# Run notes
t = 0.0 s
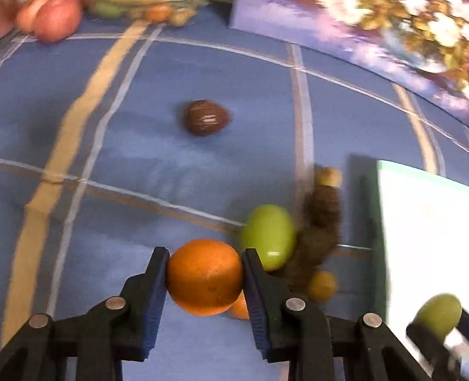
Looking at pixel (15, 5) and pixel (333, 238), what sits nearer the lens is pixel (333, 238).
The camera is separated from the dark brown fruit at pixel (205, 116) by twenty-two centimetres.
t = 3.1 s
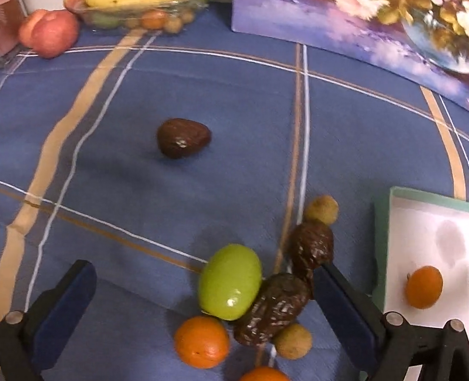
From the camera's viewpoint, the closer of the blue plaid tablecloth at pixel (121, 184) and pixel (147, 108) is the blue plaid tablecloth at pixel (121, 184).
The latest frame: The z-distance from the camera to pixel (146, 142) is twenty-two centimetres.
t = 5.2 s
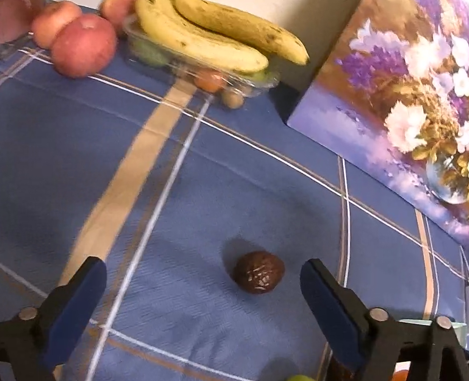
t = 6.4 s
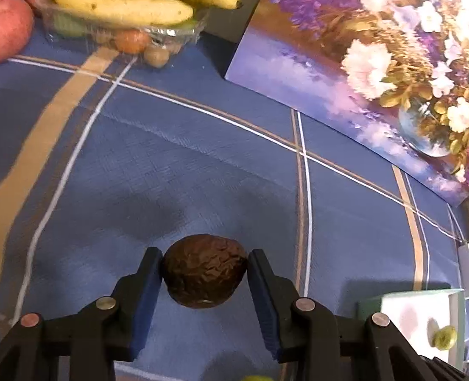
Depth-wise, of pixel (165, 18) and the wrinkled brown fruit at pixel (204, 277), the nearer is the wrinkled brown fruit at pixel (204, 277).
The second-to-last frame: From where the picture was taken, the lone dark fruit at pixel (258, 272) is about nineteen centimetres away.
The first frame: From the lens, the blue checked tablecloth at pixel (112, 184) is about twenty centimetres away.
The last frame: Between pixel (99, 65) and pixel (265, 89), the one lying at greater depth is pixel (265, 89).
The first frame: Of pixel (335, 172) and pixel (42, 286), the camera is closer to pixel (42, 286).
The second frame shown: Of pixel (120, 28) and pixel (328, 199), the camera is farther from pixel (120, 28).
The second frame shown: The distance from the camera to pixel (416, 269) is nineteen centimetres.
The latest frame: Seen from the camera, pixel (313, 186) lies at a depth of twenty-five centimetres.
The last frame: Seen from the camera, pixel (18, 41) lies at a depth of sixteen centimetres.
